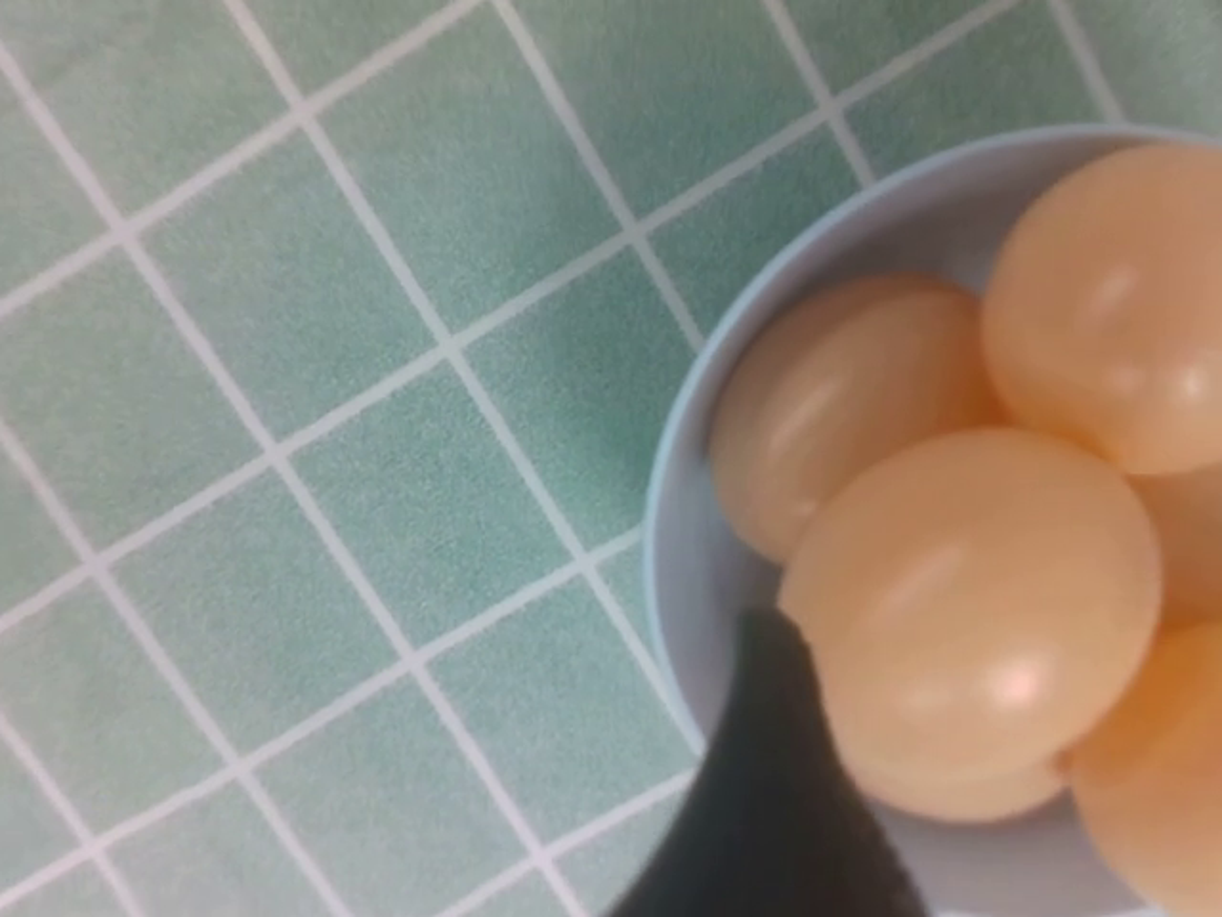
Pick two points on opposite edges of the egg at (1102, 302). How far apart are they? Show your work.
True size ≈ 3.7 cm
Opposite edges: (1102, 159), (1102, 453)
Apparent size = 453 - 159 = 294 px
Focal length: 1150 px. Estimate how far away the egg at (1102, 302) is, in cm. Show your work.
Depth = focal length · true size / apparent size = 1150 · 3.7 / 294 = 14.5 cm
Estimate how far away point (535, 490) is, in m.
0.218
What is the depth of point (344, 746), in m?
0.229
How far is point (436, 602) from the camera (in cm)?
22.3
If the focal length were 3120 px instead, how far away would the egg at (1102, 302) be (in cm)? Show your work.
Depth = focal length · true size / apparent size = 3120 · 3.7 / 294 = 39.3 cm
